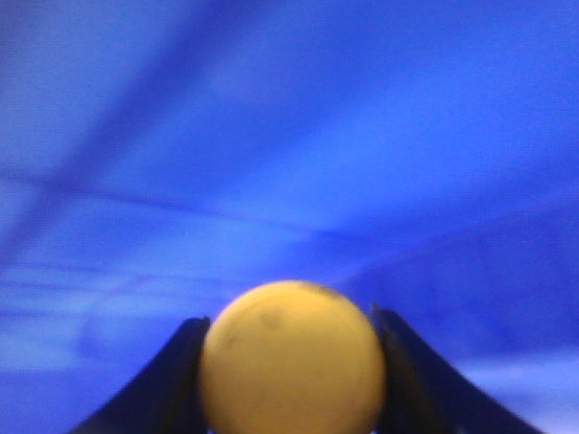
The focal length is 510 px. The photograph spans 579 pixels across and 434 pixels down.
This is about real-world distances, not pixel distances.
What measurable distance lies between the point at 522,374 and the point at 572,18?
113 mm

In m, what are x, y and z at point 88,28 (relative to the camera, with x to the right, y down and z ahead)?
(-0.030, -0.028, 0.075)

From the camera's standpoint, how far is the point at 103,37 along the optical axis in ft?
0.252

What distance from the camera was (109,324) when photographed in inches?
9.40

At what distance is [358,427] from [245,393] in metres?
0.022

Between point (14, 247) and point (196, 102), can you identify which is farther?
point (14, 247)

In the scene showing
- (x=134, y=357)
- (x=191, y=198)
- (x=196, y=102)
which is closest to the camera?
(x=196, y=102)

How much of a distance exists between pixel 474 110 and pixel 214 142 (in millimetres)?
54

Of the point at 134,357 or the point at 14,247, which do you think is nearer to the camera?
the point at 14,247

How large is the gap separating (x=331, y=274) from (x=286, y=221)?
0.229 ft

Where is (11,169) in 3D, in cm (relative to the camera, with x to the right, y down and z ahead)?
(-6.0, -1.0, 11.1)

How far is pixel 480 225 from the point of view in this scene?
0.175 metres

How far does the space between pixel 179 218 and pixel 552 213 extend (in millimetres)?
111

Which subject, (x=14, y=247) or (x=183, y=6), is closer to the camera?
(x=183, y=6)

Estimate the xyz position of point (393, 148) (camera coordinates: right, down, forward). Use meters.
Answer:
(0.024, -0.016, 0.117)

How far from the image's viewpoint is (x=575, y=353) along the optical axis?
5.84 inches

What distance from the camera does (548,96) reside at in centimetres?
10.3

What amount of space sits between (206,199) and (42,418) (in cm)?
14.6

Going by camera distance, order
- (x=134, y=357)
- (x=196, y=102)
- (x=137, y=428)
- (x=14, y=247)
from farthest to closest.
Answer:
1. (x=134, y=357)
2. (x=14, y=247)
3. (x=196, y=102)
4. (x=137, y=428)

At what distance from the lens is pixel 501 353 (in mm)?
164

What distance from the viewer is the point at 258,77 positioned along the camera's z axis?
0.291ft

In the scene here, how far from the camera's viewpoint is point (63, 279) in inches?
7.41

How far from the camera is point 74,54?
0.080m
